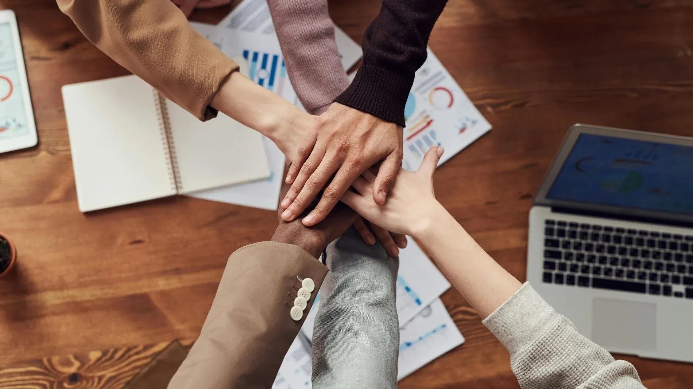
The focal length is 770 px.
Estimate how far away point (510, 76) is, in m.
1.274
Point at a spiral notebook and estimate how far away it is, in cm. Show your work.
Location: (151, 144)
Endpoints: (68, 131), (267, 164)
Span in pixels = √((267 − 68)² + (164 − 131)²) = 202 px
Actual span ≈ 32.4 cm
Depth = focal length × actual span / span in pixels = 770 × 32.4 / 202 = 123.5 cm
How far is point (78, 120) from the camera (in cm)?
122.6
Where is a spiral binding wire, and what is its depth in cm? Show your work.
Location: (167, 142)
Endpoints: (158, 92), (177, 191)
Span in pixels = √((177 − 158)² + (191 − 92)²) = 101 px
Actual span ≈ 16.3 cm
Depth = focal length × actual span / span in pixels = 770 × 16.3 / 101 = 124.3 cm
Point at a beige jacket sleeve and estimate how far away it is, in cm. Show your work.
Location: (250, 319)
Endpoints: (206, 388), (296, 245)
Span in pixels = √((296 − 206)² + (388 − 245)²) = 169 px
Actual span ≈ 20.1 cm
Depth = focal length × actual span / span in pixels = 770 × 20.1 / 169 = 91.6 cm
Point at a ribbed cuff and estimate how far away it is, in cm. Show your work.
Location: (378, 93)
Endpoints: (346, 88), (406, 97)
Span in pixels = √((406 − 346)² + (97 − 88)²) = 61 px
Actual span ≈ 8.5 cm
Depth = focal length × actual span / span in pixels = 770 × 8.5 / 61 = 107.3 cm
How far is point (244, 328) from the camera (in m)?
0.896
